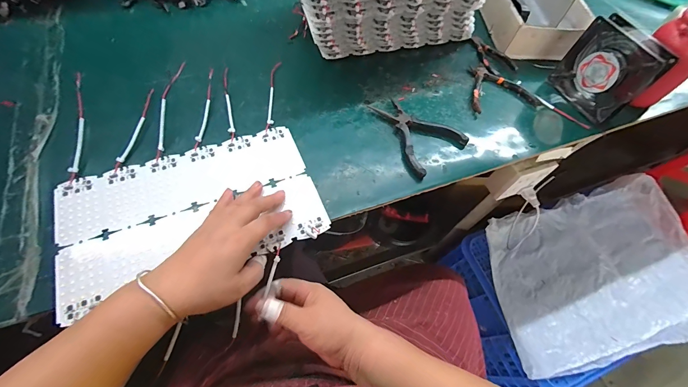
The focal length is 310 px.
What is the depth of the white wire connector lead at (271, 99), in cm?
49.8
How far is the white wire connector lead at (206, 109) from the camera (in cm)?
47.1
